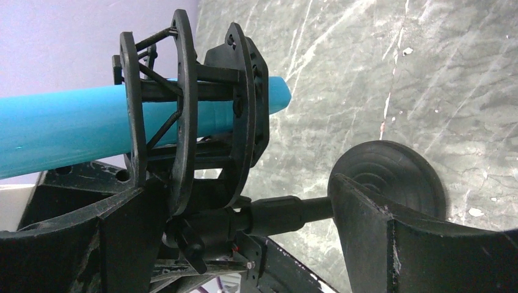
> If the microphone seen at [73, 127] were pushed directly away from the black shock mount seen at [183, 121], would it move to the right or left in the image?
Left.
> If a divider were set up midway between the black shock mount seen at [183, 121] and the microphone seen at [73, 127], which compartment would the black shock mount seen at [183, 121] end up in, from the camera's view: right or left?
Right.
